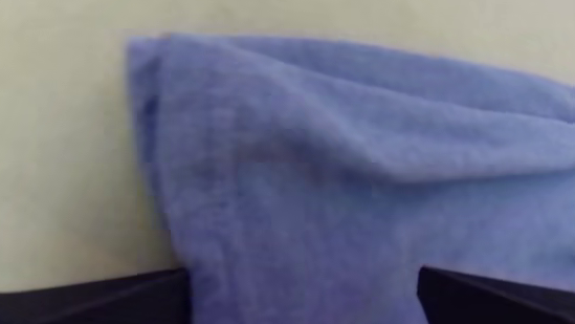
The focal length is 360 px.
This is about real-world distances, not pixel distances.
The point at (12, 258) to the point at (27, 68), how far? The distance is about 6.5 cm.
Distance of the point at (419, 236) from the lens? Estimated at 13.2 cm.
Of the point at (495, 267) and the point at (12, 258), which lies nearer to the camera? The point at (12, 258) is nearer the lens.
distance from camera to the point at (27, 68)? Its depth is about 10.2 cm.
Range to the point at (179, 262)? I'd estimate 10.6 cm.
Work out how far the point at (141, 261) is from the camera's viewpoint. Its depth is about 10.9 cm.
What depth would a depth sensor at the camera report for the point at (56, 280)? 9.7 cm or so.
